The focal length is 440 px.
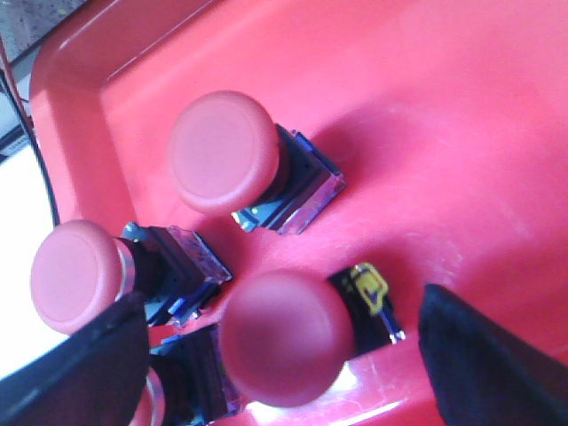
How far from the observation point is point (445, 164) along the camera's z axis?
0.594 feet

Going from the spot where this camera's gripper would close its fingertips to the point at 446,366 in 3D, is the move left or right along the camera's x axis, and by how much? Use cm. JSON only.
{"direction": "right", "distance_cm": 3.4}

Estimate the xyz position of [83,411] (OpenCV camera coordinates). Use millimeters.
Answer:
(-36, 38, 80)

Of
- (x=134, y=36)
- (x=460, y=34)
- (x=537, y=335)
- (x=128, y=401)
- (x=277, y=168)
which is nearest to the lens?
(x=128, y=401)

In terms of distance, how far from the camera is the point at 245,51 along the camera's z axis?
8.97 inches

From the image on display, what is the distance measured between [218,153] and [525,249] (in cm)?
12.0

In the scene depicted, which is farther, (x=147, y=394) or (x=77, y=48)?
(x=77, y=48)

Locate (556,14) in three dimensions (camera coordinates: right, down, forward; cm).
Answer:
(10.9, -7.4, 17.4)

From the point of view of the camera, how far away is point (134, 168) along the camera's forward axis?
0.244m

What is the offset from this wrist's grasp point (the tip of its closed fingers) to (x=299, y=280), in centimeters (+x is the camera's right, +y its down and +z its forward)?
(0.2, -1.1, 0.0)

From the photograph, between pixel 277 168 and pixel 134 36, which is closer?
pixel 277 168

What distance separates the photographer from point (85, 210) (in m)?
0.219

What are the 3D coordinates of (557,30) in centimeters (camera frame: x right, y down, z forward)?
(10.9, -6.8, 17.3)

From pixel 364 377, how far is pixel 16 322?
212mm

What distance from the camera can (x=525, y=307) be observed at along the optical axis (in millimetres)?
162

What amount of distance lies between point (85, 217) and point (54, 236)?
0.066 meters

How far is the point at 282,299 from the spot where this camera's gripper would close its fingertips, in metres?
0.007

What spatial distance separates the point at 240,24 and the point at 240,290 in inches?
6.31

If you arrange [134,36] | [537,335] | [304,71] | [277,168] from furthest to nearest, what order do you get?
1. [134,36]
2. [304,71]
3. [537,335]
4. [277,168]

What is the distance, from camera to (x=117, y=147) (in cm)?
25.0

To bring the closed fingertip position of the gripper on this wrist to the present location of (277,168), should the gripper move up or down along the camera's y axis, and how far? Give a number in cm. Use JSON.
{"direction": "up", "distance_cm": 4.2}

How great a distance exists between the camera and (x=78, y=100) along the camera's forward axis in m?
0.246

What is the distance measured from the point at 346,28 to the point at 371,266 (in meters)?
0.119

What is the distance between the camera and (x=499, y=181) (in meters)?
0.172

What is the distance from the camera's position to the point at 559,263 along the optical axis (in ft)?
0.525

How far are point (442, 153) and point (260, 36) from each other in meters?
0.110

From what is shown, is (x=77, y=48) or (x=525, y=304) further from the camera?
(x=77, y=48)
